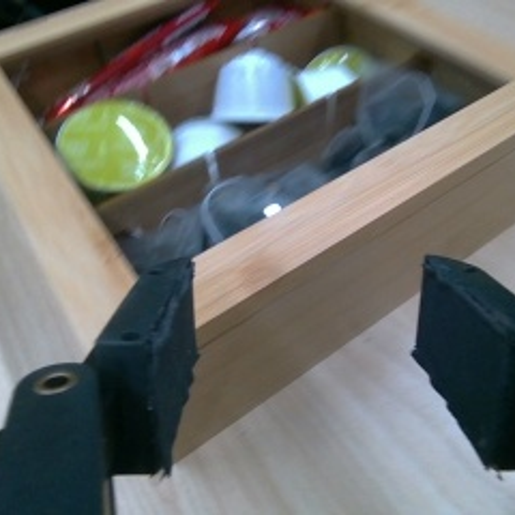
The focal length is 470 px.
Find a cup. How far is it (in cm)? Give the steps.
Location: (254, 91)
Endpoints: (217, 86), (290, 86)
Span in pixels = 290 - 217 = 73 px
Physical span ≈ 3.9 cm
Depth = focal length · physical span / span in pixels = 470 · 3.9 / 73 = 25.1 cm
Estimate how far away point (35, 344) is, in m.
0.236
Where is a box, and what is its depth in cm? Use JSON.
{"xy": [301, 282], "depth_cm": 16.0}
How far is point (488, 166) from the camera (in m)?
0.192
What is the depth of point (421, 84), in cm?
23.0
